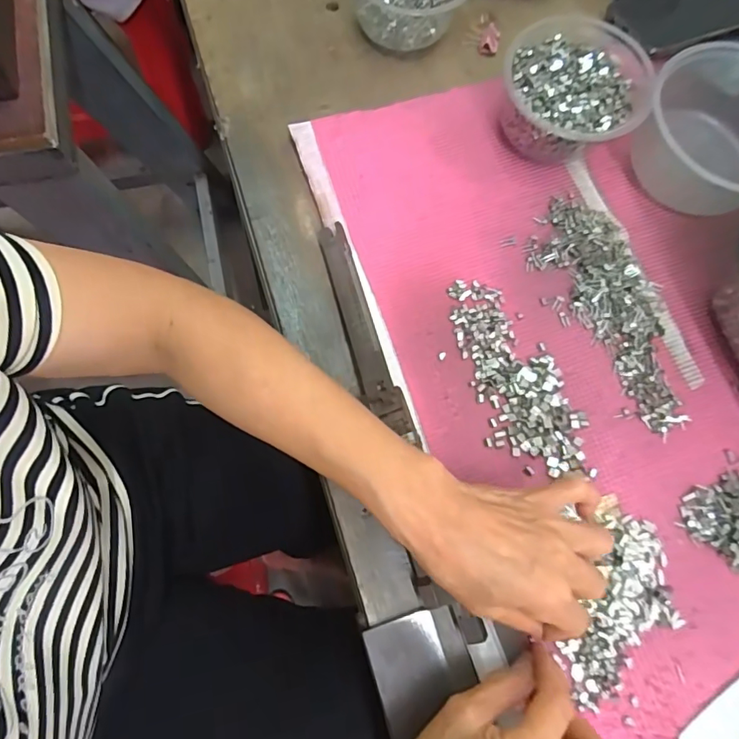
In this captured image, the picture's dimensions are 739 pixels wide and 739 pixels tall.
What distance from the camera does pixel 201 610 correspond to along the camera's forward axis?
531mm

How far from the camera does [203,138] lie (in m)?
1.28

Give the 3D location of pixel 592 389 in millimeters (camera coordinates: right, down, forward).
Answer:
(168, 14, 402)

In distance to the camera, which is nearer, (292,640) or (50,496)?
(50,496)

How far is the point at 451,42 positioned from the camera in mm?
471

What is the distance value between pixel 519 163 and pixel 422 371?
0.689 ft

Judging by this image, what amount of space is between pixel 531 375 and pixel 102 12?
3.262 feet

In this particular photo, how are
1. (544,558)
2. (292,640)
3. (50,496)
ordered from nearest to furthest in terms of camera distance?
(50,496), (544,558), (292,640)

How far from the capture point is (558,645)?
353mm

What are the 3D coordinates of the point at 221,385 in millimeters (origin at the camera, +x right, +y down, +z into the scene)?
(-95, 9, 304)

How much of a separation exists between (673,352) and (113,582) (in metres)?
0.49

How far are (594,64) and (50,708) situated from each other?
0.59 meters

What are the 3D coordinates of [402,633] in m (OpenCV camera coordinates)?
(0.020, 0.179, 0.349)

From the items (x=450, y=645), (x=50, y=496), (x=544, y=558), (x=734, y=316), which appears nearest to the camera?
(x=50, y=496)

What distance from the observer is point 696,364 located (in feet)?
1.38

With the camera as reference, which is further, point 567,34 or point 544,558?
point 567,34

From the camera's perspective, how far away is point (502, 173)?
443mm

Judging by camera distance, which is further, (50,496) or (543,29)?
(543,29)

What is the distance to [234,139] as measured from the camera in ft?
1.41

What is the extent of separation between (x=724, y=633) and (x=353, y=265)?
0.36 meters

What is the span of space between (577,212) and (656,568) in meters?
0.28

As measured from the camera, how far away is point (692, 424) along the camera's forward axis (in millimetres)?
405

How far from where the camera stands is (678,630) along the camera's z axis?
36.7 cm
